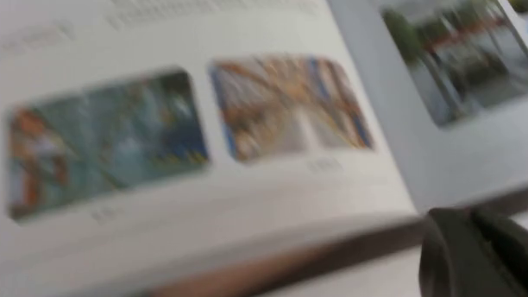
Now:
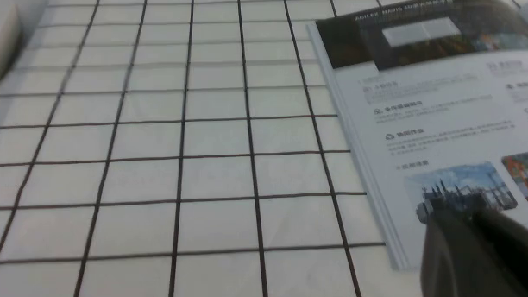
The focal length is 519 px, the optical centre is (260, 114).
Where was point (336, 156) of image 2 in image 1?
out of view
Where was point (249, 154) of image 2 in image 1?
out of view
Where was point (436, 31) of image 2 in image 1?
out of view
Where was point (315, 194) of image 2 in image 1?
out of view
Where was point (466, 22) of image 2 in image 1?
out of view
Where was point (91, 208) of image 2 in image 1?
out of view
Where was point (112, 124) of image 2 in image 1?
out of view
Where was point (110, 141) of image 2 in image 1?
out of view
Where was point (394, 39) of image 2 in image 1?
out of view
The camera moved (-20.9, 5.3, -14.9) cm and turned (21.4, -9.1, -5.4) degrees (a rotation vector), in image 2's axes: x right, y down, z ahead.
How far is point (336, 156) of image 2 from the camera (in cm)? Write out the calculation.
In image 1: out of view, so can't triangulate
Depth by eye: about 37.5 cm
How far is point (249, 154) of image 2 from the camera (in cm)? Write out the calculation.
In image 1: out of view, so can't triangulate
Depth by eye: about 37.7 cm
